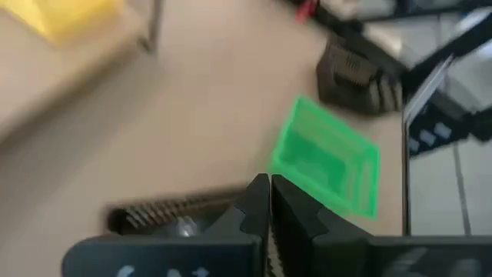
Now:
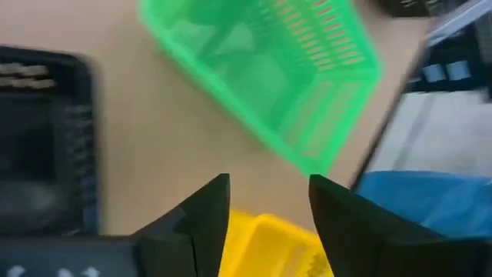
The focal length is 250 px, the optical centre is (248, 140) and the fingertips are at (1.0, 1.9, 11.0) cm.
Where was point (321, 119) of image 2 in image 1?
[361, 185]
